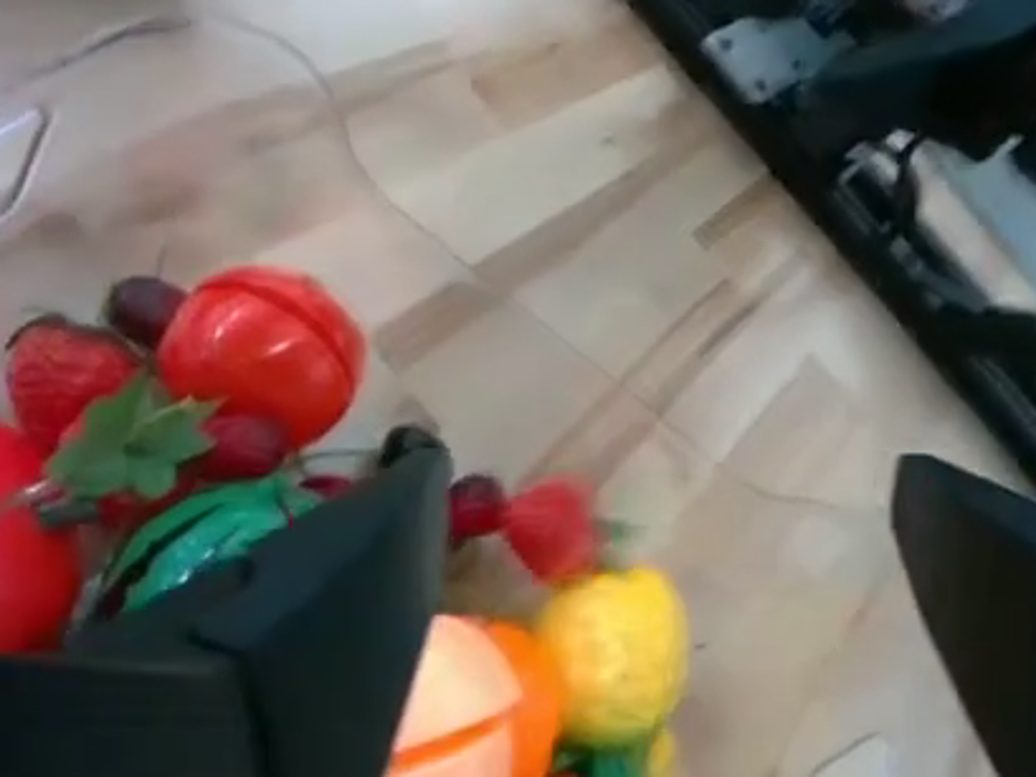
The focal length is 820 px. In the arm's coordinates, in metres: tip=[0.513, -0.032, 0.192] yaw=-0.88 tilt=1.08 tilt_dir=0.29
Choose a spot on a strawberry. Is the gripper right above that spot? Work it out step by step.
Strawberry: pixel (56, 370)
Spot straight below the gripper: (270, 706)
Offset right in the picture ≈ -0.078 m
Offset up in the picture ≈ 0.064 m
Picture right, in the arm's axes = (cos(yaw), sin(yaw)) = (cos(-0.88), sin(-0.88)) = (0.637, -0.771)
Picture up, in the arm's axes = (-sin(yaw), cos(yaw)) = (0.771, 0.637)
Move = offset right × picture right + offset up × picture up = -0.078 × (0.637, -0.771) + 0.064 × (0.771, 0.637) = (0.000, 0.101) m
Target = tip + move = (0.513, -0.032) + (0.000, 0.101) = (0.513, 0.069) m
Distance to move = √(0.000² + 0.101²) = 0.101 m
Lined up (within 0.02 m)? 0.101 ≥ 0.02, so no
